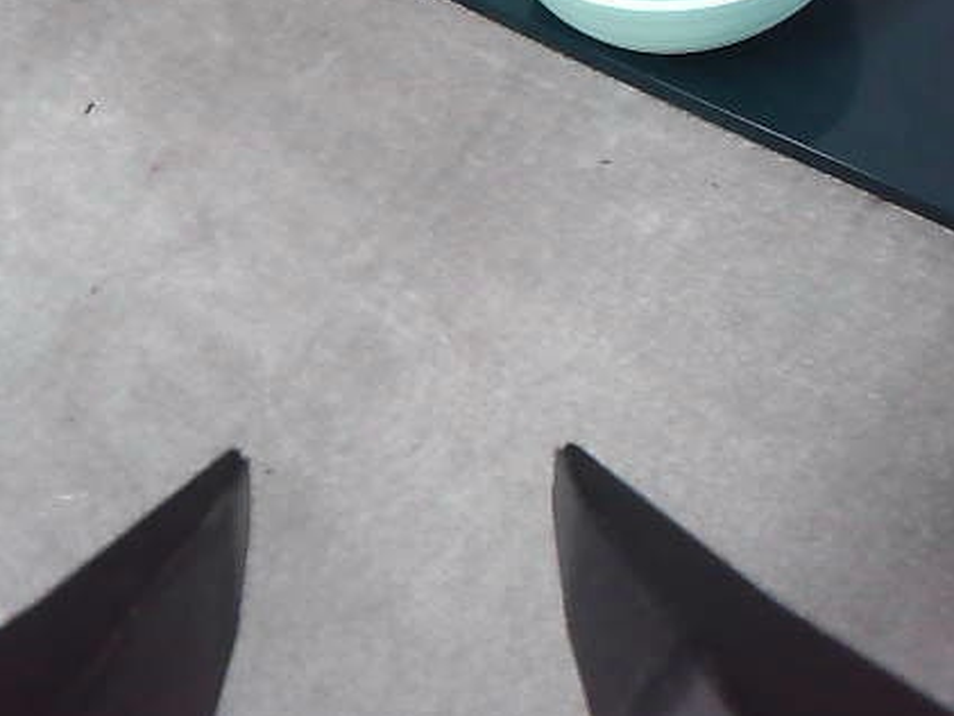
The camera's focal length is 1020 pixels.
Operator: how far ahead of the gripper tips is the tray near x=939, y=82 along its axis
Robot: 19.6 centimeters.
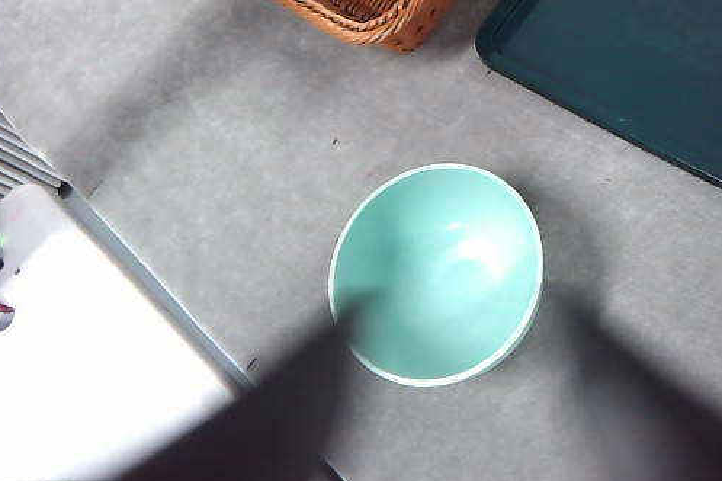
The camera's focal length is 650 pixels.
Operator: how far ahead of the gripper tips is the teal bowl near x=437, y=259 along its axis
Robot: 24.7 centimeters.
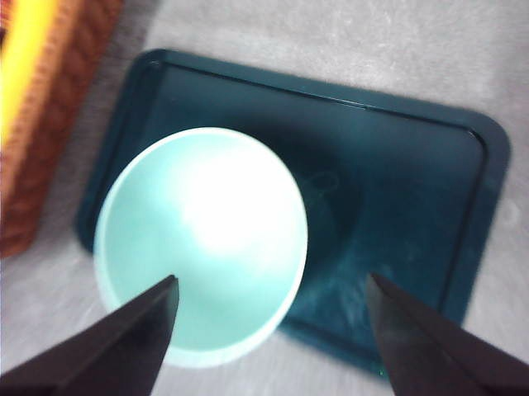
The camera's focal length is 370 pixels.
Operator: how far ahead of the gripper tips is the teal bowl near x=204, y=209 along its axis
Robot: 12.8 centimeters.
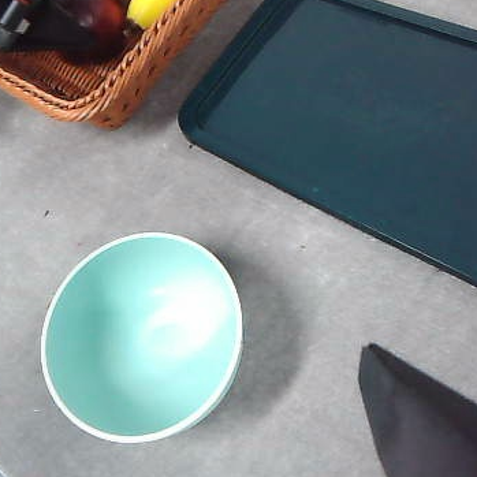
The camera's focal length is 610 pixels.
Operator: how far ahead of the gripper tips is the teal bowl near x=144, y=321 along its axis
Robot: 24.9 centimeters.
